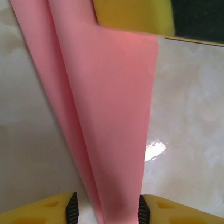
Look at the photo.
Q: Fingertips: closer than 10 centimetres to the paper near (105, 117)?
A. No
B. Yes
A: B. Yes
